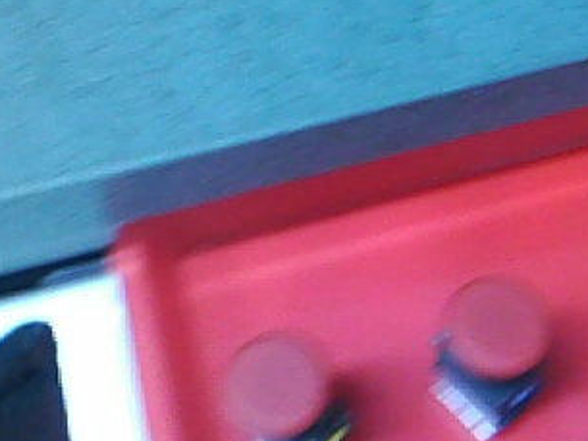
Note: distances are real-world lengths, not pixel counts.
### how far apart the spot at pixel (550, 262) and the spot at pixel (419, 199)
A rough figure will do. Tell me briefly.
Around 7 cm, point to point.

### what is distance of the spot at pixel (419, 199) to the camera
A rough figure will do. Tell me briefly.
That's 45 cm.

### Which is farther from the spot the photo was taken from, the spot at pixel (26, 384) or the spot at pixel (550, 262)? Tell me briefly.
The farther one is the spot at pixel (550, 262).

### is the spot at pixel (359, 409) further away than 17 cm from cam
True or false?
true

### Can you tell how far the spot at pixel (89, 432) is from the camera? A rough figure will do. Tell me briefly.
It's roughly 42 cm from the lens.

### From the camera's point of view, is the spot at pixel (442, 62) more than 26 cm away? True or false?
true

### From this vantage point, how far off is the spot at pixel (286, 230)? A rough figure will do. Tell me briefly.
45 cm, roughly.

